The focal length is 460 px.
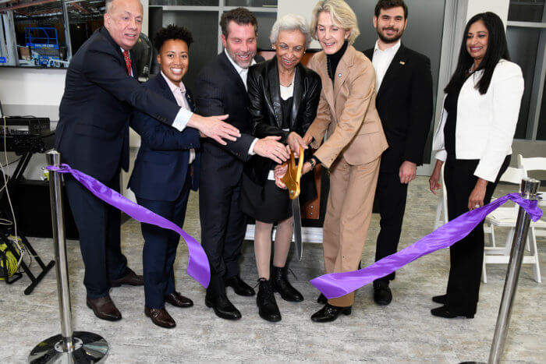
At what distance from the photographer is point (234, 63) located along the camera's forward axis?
8.02ft

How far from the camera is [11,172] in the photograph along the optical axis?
443cm

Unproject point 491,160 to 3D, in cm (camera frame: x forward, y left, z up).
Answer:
(239, -114, 11)

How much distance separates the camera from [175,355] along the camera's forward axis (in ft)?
7.50

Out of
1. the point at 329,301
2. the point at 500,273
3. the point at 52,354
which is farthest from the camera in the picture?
the point at 500,273

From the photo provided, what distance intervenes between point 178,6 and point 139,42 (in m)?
3.52

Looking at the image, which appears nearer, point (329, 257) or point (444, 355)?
point (444, 355)

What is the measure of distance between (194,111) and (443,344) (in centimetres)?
188

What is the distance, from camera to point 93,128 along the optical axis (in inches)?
93.8

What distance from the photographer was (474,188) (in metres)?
2.47

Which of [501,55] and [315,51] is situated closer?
[501,55]

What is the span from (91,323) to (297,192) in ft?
4.61

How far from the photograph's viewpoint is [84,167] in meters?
2.41

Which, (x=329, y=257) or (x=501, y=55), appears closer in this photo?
(x=501, y=55)

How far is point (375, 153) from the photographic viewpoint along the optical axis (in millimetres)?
2564

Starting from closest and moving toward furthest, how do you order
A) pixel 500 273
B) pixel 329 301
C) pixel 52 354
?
pixel 52 354 < pixel 329 301 < pixel 500 273

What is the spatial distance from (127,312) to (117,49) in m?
1.51

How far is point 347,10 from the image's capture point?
230 cm

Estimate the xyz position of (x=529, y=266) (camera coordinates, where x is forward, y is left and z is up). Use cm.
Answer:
(379, -213, -70)

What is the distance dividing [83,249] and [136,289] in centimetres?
60

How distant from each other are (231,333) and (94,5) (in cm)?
347

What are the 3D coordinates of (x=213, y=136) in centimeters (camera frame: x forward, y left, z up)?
(229, 30, 23)

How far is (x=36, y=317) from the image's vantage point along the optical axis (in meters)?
2.63
